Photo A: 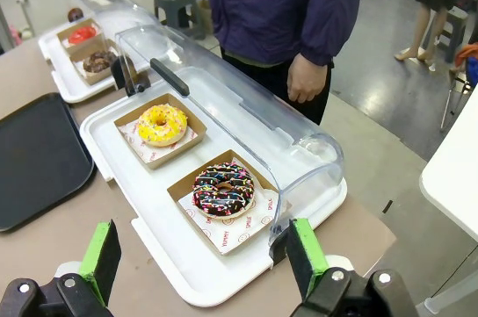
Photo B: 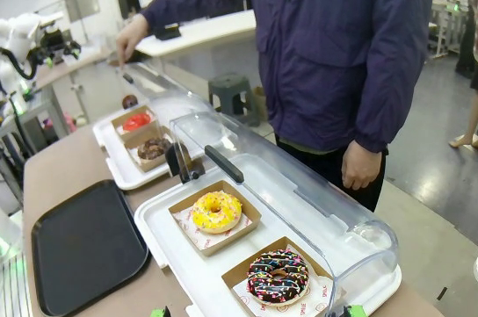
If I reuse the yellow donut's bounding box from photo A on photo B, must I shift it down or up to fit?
Down
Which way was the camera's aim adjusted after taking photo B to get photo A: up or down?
Down
